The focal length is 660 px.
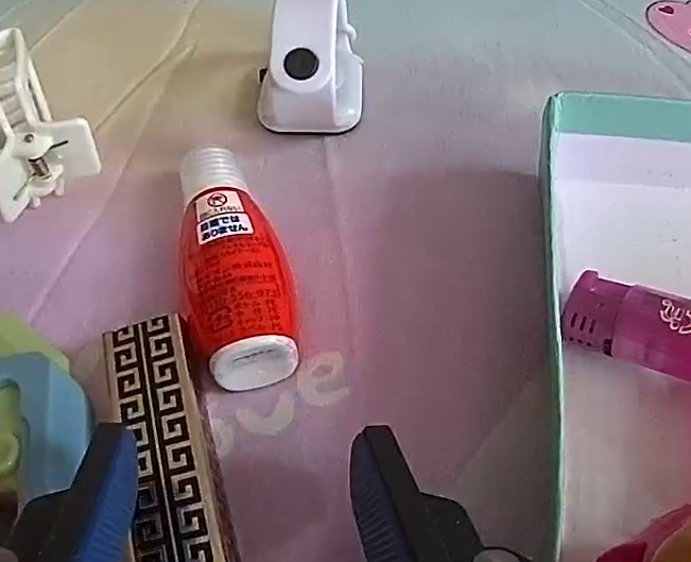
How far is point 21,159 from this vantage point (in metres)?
0.169

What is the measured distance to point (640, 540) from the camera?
10.3 cm

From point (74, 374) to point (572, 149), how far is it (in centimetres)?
14.9

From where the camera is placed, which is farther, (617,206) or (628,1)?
(628,1)

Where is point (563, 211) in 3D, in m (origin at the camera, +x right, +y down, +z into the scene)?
(0.062, -0.019, 0.179)

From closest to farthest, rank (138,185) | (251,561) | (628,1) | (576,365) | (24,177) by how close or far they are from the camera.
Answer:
(251,561)
(576,365)
(24,177)
(138,185)
(628,1)

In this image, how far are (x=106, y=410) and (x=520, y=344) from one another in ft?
0.337

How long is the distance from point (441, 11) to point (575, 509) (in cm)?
20.1

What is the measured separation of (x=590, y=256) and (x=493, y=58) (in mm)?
96

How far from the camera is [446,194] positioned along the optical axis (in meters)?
0.188

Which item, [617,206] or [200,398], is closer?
[200,398]

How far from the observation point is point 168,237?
184mm

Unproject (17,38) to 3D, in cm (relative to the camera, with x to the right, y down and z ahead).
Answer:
(-9.8, -7.5, 17.2)

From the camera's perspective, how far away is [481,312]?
16.3cm

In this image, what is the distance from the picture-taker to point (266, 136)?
8.24 inches

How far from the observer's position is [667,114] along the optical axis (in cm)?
16.4

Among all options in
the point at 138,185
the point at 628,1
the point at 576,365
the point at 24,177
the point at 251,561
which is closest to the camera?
the point at 251,561

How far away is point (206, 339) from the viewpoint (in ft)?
0.481

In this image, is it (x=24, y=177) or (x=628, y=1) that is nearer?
(x=24, y=177)

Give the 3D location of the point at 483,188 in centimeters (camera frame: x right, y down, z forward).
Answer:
(4.1, -2.7, 18.9)

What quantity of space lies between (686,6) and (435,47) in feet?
0.431

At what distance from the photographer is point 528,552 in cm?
12.6

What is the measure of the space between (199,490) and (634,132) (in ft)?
0.479
